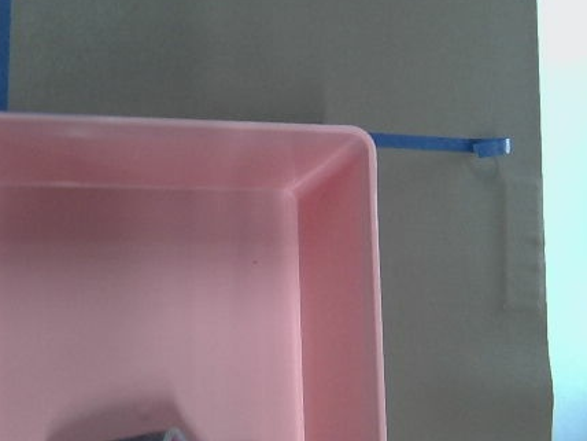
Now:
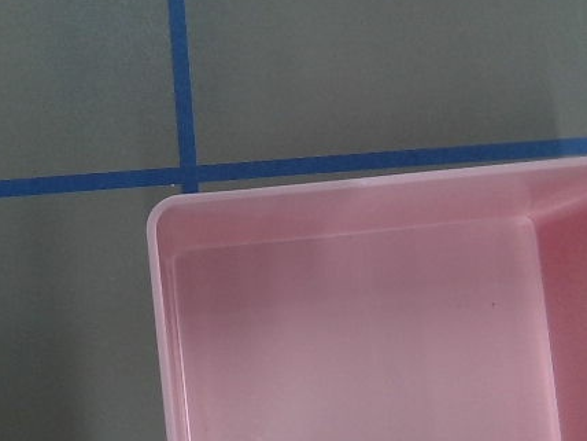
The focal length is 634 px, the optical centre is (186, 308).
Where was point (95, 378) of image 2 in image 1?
out of view
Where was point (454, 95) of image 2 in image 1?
[241, 81]
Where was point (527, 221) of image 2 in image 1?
[291, 195]
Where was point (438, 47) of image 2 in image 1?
[231, 39]
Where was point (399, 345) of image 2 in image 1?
[172, 289]
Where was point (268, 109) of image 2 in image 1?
[77, 70]
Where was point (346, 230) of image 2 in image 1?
[134, 183]
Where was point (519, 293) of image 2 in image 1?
[279, 256]
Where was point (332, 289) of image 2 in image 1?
[117, 234]
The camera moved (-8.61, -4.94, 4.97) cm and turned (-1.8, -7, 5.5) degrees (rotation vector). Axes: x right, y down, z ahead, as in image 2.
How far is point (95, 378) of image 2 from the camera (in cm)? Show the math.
In image 1: out of view, so can't triangulate
Estimated depth ~ 37.3 cm
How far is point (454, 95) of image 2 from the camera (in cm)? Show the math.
In image 1: (241, 81)
Lens distortion: small
With the camera's turn undone = (241, 81) rotated by (1.8, 7, -5.5) degrees = (297, 46)
Shift in x = 297 - 454 = -157 px
Pixels from centre = 297 - 186 = 111 px
Depth = (focal length * move right - pixels from centre * move ahead) / shift = (634 * (-8.61) - 111 * 4.97) / (-157) = (-5458.74 - 551.67) / (-157) = -6010.41 / (-157) = 38.3 cm
